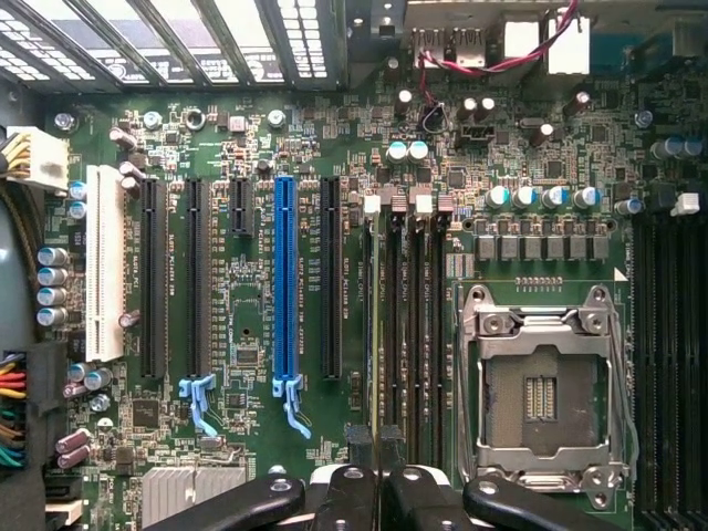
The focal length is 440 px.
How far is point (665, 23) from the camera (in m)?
0.180
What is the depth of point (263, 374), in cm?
20.1
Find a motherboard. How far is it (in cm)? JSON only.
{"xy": [301, 279], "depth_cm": 20.1}
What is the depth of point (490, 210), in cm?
20.1
